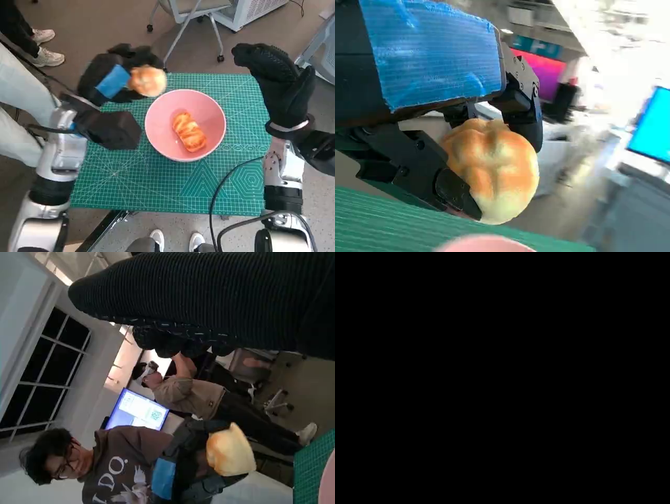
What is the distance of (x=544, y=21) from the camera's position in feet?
17.47

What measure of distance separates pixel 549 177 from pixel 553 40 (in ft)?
15.12

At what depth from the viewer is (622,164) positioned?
94.0 centimetres

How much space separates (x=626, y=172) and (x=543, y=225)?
0.84 m

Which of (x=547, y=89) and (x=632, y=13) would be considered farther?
(x=632, y=13)

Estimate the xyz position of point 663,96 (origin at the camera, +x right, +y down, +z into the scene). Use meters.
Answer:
(0.784, -0.148, 0.989)

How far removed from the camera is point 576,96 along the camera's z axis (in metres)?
1.67

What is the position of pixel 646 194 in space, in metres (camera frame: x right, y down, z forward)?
(0.556, 0.260, 0.783)

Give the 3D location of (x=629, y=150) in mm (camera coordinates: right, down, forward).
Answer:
(658, 121, 1049)

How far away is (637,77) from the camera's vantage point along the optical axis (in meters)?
4.43

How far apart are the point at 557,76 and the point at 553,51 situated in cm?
442.2

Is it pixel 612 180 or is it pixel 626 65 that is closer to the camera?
pixel 612 180

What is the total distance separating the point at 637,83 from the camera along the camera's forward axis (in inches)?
174.43

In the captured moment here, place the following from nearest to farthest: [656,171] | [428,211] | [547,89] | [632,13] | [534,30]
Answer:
[428,211] < [656,171] < [547,89] < [632,13] < [534,30]

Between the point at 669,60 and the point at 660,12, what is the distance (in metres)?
1.10

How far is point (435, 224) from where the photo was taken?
37.4cm

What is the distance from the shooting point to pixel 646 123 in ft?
3.34

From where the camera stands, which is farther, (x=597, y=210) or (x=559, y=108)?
(x=559, y=108)

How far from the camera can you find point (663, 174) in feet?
3.38

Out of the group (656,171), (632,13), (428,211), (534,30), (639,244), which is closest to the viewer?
(428,211)

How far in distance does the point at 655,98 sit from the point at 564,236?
1079 millimetres

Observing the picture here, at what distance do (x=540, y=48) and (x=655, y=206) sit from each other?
17.935ft

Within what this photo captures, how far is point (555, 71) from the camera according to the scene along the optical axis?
1.50 m
